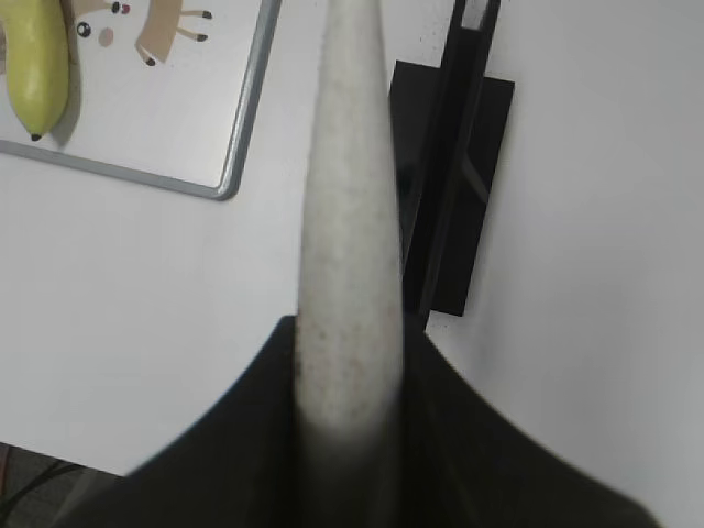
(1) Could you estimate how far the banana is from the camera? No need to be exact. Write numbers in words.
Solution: Thirteen inches.
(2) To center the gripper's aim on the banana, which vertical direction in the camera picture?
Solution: Up.
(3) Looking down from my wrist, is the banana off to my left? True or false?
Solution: True.
